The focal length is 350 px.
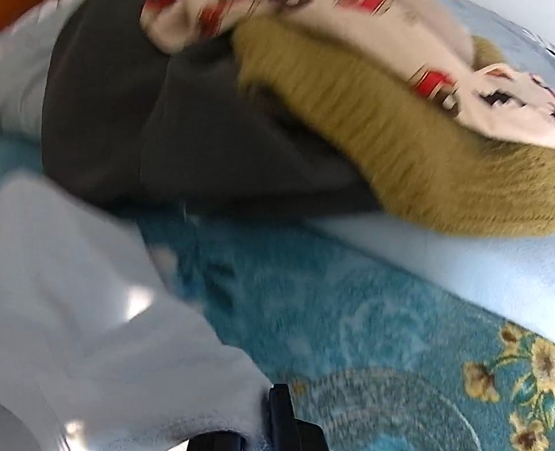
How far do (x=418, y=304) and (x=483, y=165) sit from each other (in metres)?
0.10

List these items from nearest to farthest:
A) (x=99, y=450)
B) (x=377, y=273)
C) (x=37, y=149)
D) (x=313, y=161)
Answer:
(x=99, y=450)
(x=313, y=161)
(x=377, y=273)
(x=37, y=149)

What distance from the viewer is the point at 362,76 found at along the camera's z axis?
0.20 metres

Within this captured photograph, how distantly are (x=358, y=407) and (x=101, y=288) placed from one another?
15.6cm

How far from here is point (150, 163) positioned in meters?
0.20

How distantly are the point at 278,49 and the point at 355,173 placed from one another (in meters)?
0.08

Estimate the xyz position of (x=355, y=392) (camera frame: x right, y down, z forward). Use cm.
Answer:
(4.6, 9.3, 18.4)

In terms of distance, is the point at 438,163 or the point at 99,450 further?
the point at 438,163

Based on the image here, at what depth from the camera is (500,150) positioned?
0.21 meters

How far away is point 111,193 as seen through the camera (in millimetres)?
219

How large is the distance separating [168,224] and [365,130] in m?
0.15

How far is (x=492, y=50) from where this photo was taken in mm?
340

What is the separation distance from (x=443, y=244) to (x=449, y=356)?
7.1 centimetres

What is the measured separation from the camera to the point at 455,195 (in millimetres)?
198

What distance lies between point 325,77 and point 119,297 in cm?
16.4

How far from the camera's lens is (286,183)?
189 millimetres

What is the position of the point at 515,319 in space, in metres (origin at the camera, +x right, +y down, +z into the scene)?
(0.173, 0.056, 0.207)

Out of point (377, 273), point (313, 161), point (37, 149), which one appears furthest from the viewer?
point (37, 149)

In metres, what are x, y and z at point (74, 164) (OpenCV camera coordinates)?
(-0.149, -0.054, 0.235)

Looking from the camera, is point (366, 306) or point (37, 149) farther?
point (37, 149)

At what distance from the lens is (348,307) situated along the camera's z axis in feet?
0.72

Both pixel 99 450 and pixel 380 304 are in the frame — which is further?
pixel 380 304

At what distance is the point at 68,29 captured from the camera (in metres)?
0.23
